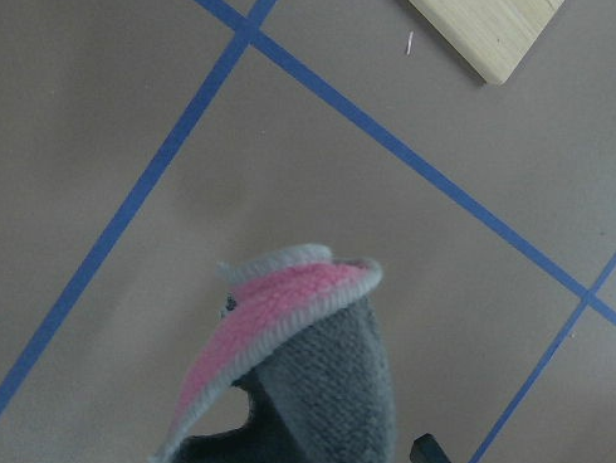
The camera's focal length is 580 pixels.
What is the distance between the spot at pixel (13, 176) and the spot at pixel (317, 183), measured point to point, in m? About 0.182 m.
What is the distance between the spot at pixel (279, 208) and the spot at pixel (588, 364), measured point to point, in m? About 0.367 m.
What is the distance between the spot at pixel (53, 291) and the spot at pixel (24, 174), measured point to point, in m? About 0.073 m.
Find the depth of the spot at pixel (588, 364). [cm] Looks like 56.3 cm.
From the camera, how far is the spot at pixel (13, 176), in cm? It's about 32.3 cm away.
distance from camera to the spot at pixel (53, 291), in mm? It's about 352 mm away.
